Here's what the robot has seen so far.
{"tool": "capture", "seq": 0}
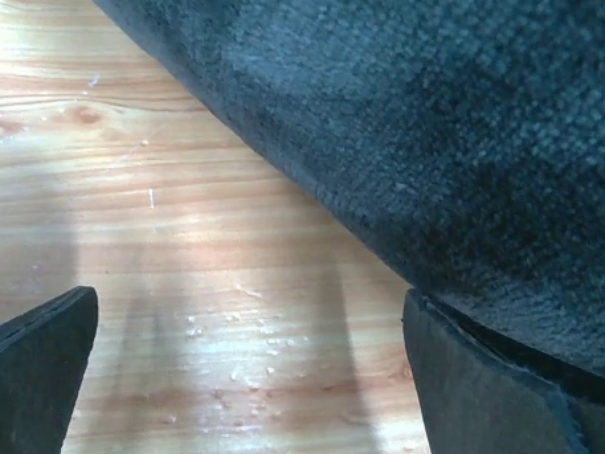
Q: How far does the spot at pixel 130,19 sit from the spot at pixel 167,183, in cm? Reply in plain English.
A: roughly 7 cm
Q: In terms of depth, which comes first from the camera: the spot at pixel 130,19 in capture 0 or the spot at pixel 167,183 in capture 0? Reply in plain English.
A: I'd say the spot at pixel 130,19 in capture 0.
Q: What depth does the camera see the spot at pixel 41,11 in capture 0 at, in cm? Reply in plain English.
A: Depth: 21 cm.
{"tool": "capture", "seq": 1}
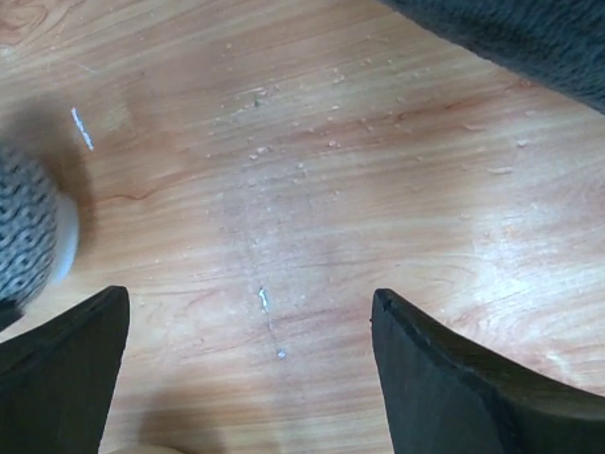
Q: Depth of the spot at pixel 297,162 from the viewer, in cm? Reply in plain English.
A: Around 26 cm.
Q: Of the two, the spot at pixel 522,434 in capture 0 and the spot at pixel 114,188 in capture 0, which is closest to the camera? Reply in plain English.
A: Pretty sure it's the spot at pixel 522,434 in capture 0.
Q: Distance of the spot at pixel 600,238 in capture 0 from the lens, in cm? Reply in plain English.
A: Close to 8 cm.
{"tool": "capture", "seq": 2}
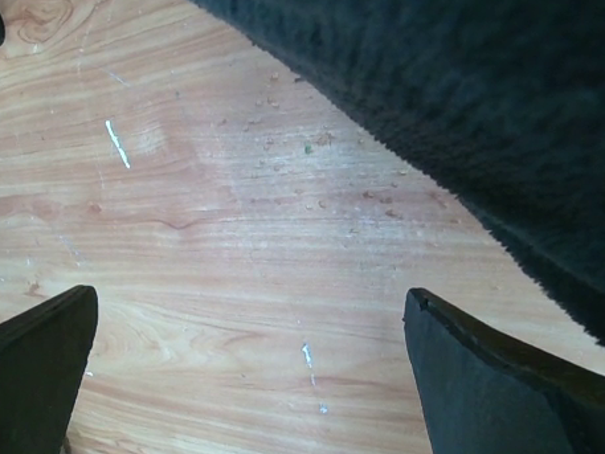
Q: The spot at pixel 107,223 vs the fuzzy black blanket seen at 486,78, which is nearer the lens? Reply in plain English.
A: The fuzzy black blanket seen at 486,78 sits closer.
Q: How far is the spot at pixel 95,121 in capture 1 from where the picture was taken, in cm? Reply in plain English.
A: 29 cm, roughly.
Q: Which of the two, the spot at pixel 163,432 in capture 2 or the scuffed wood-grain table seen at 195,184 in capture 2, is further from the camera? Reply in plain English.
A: The spot at pixel 163,432 in capture 2 sits farther back.
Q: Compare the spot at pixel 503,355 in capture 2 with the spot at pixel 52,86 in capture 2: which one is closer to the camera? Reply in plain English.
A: The spot at pixel 503,355 in capture 2.
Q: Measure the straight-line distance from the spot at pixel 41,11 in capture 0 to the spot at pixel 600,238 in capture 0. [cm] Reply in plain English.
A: Around 22 cm.
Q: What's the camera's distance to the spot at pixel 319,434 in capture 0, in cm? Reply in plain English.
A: 18 cm or so.
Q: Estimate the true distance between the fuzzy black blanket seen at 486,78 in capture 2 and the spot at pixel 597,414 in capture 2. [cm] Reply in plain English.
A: 4 cm
